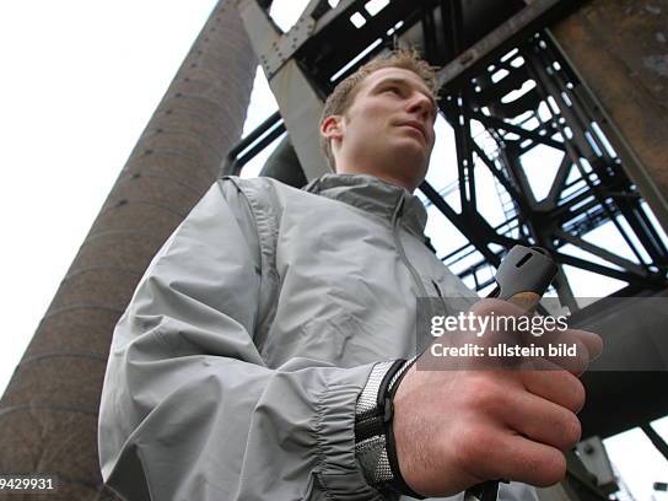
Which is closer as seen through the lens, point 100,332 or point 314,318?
point 314,318

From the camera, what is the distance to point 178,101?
8.51 meters

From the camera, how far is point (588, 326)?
175 inches

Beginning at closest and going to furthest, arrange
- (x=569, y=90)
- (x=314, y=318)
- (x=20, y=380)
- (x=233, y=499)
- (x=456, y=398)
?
1. (x=456, y=398)
2. (x=233, y=499)
3. (x=314, y=318)
4. (x=569, y=90)
5. (x=20, y=380)

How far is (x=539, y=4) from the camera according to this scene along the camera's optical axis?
2.90m

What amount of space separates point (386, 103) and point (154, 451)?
5.36 feet

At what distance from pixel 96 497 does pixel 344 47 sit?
3830mm

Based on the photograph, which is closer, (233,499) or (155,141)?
(233,499)

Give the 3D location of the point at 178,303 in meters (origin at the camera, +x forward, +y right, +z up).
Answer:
(1.14, -0.32, -0.11)

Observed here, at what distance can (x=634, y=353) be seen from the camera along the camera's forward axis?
3984mm

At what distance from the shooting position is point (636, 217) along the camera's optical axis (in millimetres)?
4907

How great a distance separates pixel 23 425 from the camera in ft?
14.1

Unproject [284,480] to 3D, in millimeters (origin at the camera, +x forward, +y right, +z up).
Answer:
(882, -80, -371)

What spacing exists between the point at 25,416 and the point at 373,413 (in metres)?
4.44

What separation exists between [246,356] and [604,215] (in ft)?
18.1

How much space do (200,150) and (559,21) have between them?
568 cm

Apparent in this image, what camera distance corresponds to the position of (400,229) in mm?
2025

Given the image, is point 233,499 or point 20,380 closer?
point 233,499

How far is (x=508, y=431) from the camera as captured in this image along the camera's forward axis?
2.27 feet

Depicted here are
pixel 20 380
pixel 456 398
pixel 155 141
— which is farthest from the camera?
pixel 155 141

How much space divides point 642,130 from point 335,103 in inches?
51.9

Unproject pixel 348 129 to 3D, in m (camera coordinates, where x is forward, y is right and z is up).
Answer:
(2.22, 0.06, 0.49)

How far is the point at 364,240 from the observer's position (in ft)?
5.62
